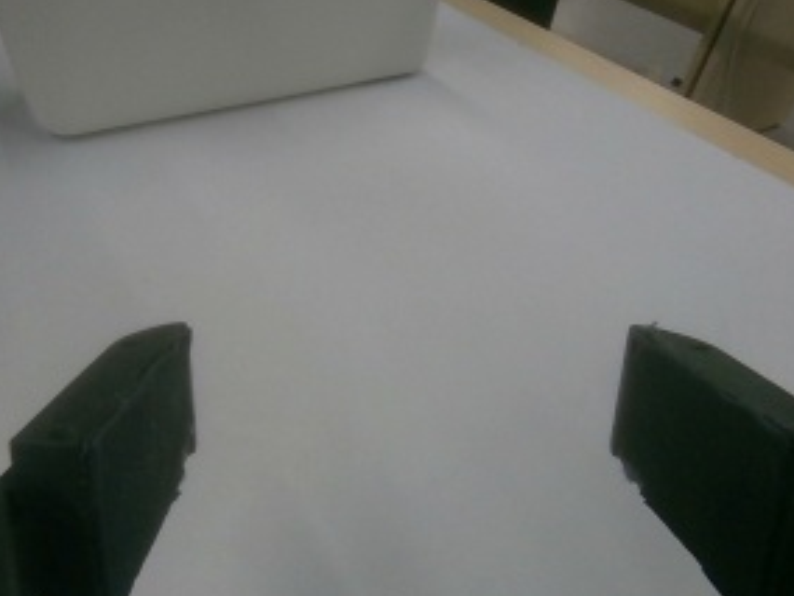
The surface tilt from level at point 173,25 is 87 deg.
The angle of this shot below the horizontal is 42 deg.
